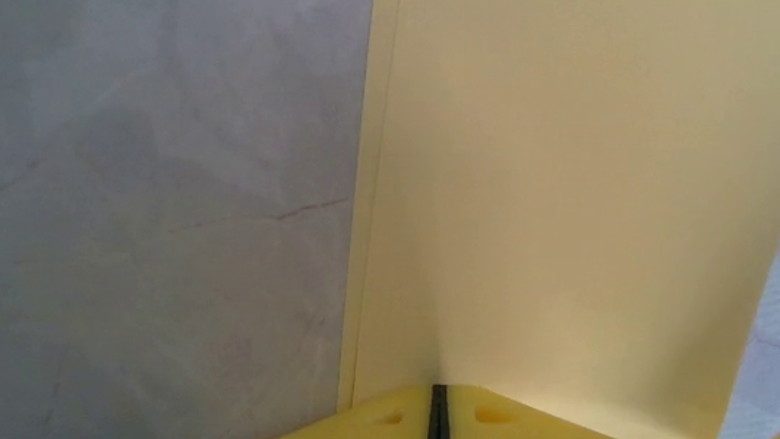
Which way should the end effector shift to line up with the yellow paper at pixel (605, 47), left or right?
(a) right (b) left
(a) right
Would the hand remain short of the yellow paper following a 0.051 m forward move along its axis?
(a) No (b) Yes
(a) No
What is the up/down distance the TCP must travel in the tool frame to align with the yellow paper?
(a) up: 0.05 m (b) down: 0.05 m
(a) up: 0.05 m
